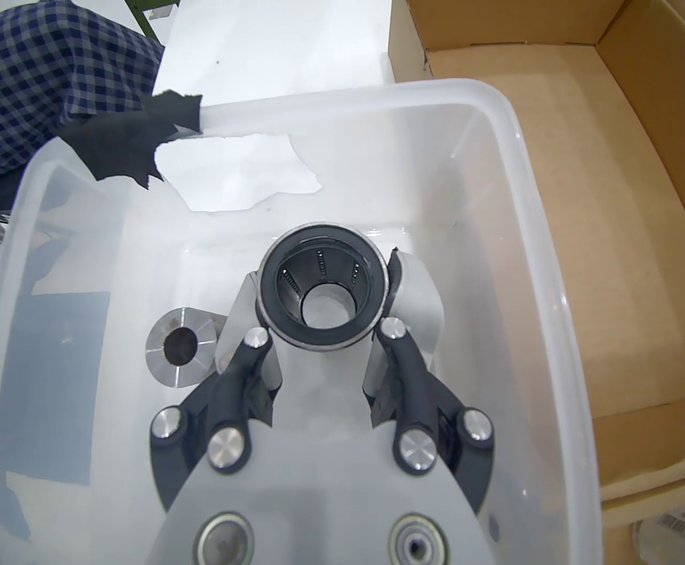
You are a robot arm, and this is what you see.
> How far does the camera sit from pixel (133, 79)?
0.360 m
> Tell me the distance between the camera and pixel (411, 352).
0.081 m
> I need to know which is nearer the camera, pixel (266, 134) or pixel (177, 445).
pixel (177, 445)
> How far away does pixel (346, 220) sit from the point where this was shot?
0.174 m
> From where this photo was taken, how far away is pixel (123, 511)?
0.148 m
> For the log: distance between pixel (177, 445) and pixel (411, 352)?
0.070 m
